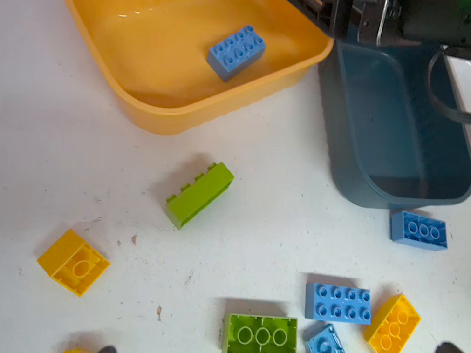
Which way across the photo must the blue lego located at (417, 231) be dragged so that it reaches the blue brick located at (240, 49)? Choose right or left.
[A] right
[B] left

[B] left

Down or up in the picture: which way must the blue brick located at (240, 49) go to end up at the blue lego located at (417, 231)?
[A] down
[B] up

[A] down

